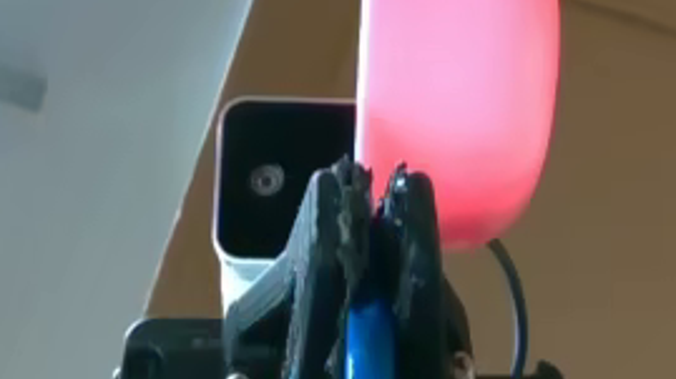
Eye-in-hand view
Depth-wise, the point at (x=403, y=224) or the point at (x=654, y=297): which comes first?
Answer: I'd say the point at (x=403, y=224).
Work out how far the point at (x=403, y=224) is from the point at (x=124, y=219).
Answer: Roughly 2.4 m.
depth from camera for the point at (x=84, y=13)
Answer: Estimated at 2.5 m.
